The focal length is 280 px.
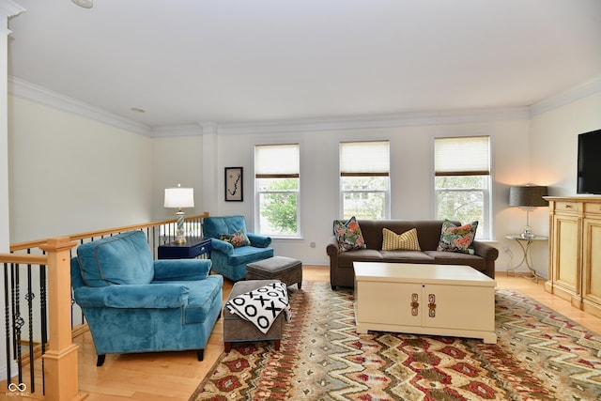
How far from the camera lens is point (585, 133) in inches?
129

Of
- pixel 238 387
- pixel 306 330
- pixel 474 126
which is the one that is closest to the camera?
pixel 238 387

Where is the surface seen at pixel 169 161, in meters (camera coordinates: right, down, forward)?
(-2.49, -0.75, 5.32)

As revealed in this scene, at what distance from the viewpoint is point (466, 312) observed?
2379 millimetres

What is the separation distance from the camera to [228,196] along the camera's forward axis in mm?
5195

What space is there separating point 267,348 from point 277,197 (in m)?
3.07

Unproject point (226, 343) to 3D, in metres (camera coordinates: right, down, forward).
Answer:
(-0.59, 1.14, 2.24)

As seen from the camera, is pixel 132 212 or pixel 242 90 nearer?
pixel 242 90

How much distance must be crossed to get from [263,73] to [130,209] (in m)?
3.48

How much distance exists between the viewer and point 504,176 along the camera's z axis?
4.38 m

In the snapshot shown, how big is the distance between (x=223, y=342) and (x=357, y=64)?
2900mm

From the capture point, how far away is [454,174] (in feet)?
14.8

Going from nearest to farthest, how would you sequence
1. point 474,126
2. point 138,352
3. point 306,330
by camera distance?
point 138,352
point 306,330
point 474,126

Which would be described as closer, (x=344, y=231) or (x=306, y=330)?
(x=306, y=330)

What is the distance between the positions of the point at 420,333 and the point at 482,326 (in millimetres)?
500

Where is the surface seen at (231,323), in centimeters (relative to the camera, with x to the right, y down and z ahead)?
(-54, 97, 221)

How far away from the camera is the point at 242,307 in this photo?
218cm

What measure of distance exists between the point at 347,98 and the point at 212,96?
1.81m

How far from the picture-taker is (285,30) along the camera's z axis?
223cm

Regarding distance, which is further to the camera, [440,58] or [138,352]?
[440,58]

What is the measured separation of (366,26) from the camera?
7.16 ft

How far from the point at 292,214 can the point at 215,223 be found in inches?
53.5

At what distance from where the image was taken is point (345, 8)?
1.98 metres
